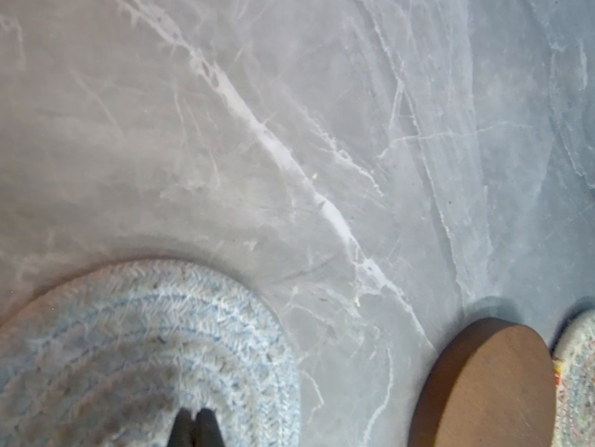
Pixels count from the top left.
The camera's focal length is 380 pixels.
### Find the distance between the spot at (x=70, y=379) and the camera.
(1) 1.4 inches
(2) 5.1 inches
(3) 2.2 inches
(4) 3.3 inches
4

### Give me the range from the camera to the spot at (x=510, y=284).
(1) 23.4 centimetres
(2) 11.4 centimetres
1

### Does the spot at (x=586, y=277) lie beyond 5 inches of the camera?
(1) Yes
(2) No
1

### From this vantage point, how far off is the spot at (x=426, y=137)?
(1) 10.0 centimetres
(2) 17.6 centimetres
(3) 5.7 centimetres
2

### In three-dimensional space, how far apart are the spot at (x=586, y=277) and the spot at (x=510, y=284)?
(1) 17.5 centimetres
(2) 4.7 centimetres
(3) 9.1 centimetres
3

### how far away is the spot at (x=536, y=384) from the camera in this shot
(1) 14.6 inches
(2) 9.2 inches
2

